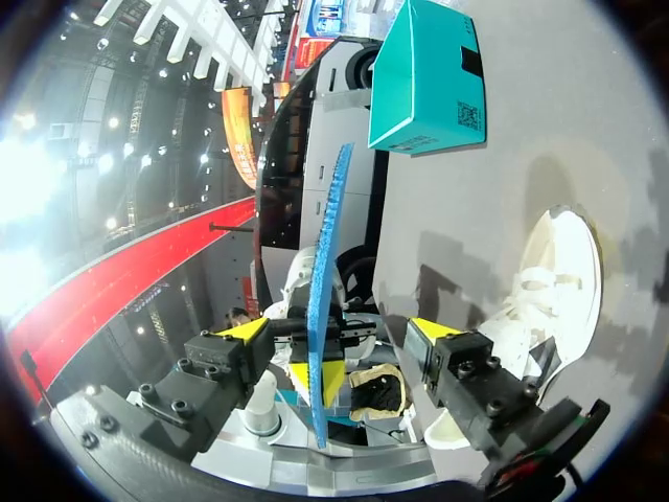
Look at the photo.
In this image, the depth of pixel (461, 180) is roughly 0.37 m.
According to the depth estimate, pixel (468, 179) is 0.34 m from the camera.
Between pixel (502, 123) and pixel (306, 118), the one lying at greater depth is pixel (306, 118).
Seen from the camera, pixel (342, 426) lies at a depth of 0.86 m.
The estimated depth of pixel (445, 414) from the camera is 0.18 m.
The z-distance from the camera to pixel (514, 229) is 0.23 m.
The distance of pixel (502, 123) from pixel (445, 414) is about 0.41 m.
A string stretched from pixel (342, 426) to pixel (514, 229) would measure 1.19 m.
